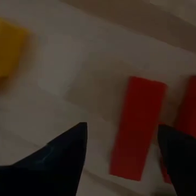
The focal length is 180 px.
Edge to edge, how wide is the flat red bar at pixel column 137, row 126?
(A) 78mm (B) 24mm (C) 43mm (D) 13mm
(B) 24mm
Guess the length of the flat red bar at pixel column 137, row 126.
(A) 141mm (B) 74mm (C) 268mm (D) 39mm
(B) 74mm
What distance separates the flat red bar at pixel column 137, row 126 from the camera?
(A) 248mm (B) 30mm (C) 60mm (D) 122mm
(D) 122mm
